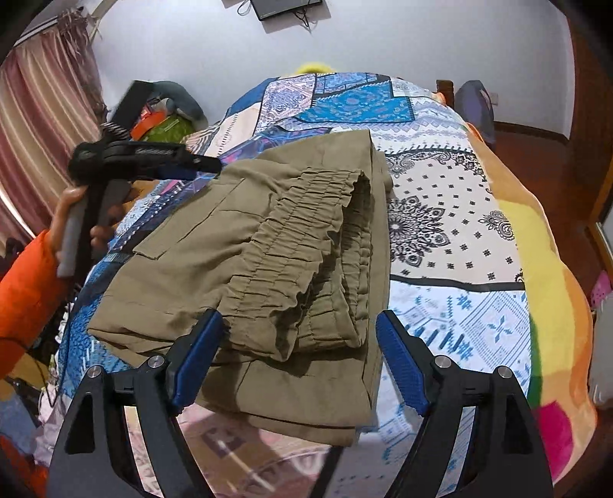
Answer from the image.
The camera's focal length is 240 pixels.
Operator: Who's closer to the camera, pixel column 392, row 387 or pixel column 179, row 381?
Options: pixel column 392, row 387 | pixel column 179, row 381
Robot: pixel column 179, row 381
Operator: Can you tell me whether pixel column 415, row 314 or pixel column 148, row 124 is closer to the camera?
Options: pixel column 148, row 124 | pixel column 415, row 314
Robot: pixel column 415, row 314
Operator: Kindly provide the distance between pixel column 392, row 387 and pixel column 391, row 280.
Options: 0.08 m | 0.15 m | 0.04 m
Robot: 0.08 m
